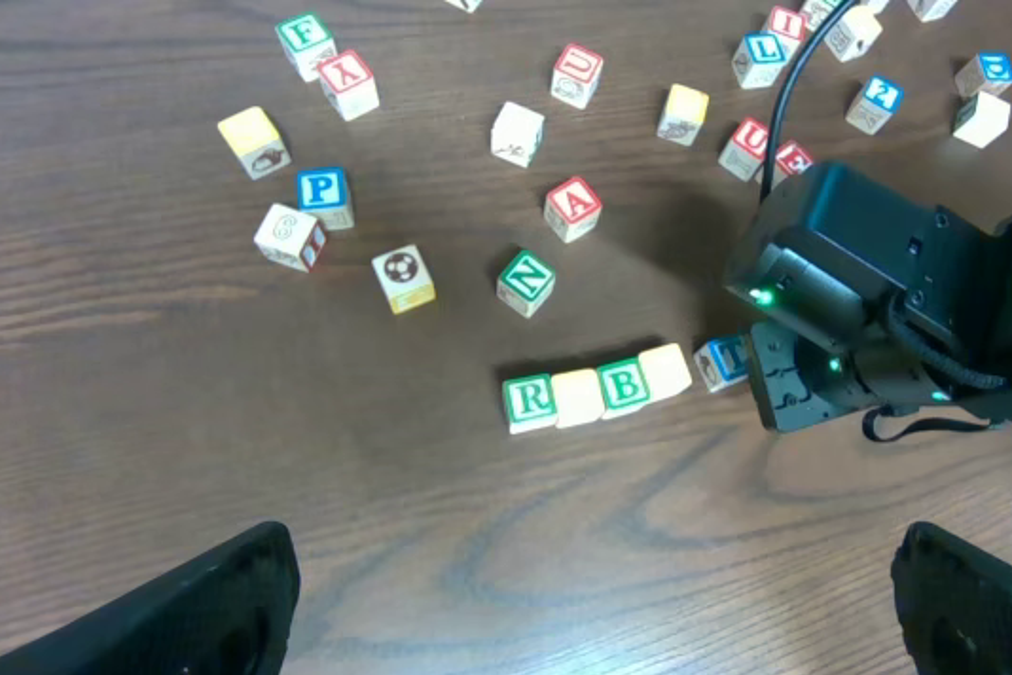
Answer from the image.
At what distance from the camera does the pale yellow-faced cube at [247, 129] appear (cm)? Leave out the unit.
41.3
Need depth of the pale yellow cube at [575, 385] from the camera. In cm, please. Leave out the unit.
39.6
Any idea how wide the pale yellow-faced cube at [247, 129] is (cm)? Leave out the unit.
3.1
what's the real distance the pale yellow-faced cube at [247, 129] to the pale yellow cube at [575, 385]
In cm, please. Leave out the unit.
28.1
